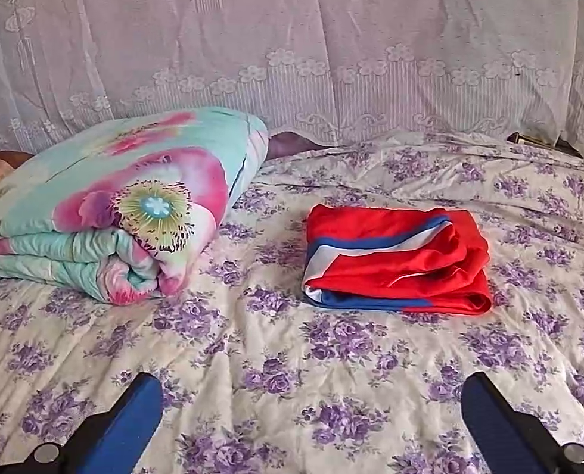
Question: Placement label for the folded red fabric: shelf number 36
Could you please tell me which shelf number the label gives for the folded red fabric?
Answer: The label gives shelf number 36.

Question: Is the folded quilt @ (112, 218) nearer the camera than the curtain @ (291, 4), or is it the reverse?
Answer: folded quilt

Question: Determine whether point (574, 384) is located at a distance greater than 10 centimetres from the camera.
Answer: Yep

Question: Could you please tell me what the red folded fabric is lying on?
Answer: The red folded fabric is lying on a bed cover with a purple flower pattern.

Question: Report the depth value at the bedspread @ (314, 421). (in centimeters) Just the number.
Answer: 25.7

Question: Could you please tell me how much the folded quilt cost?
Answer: I'm sorry, but the photo can't tell me what the folded quilt cost.

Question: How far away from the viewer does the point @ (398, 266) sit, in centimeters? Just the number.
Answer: 37.6

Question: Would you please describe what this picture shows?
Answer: The picture shows a folded floral quilt and a folded piece of red, white and blue fabric on a flower-patterned bed cover, with a pale lacy curtain behind them and two gripper fingers at the bottom edge.

